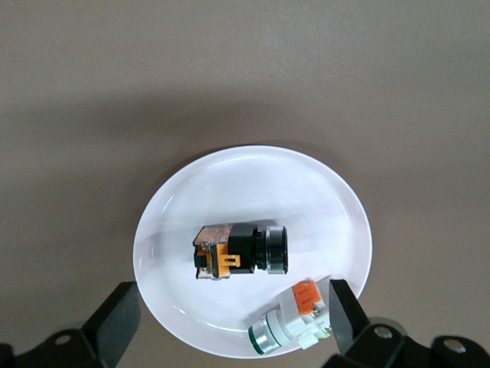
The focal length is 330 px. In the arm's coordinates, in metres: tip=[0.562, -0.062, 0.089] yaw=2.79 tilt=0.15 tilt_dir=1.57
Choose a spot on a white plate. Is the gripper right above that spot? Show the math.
White plate: at (251, 298)
Where the gripper would land: (233, 212)
Gap right in the image ≈ 0.013 m
Gap up in the image ≈ -0.080 m
Image right, in the arm's axes = (cos(yaw), sin(yaw)) = (cos(2.79), sin(2.79)) = (-0.939, 0.344)
Image up, in the arm's axes = (-sin(yaw), cos(yaw)) = (-0.344, -0.939)
Move = gap right × image right + gap up × image up = 0.013 × (-0.939, 0.344) + (-0.080) × (-0.344, -0.939) = (0.015, 0.080) m
Goal = tip + move = (0.562, -0.062) + (0.015, 0.080) = (0.577, 0.018) m
Length of the move = √(0.015² + 0.080²) = 0.081 m
Lined up (within 0.02 m)? 0.081 ≥ 0.02, so no
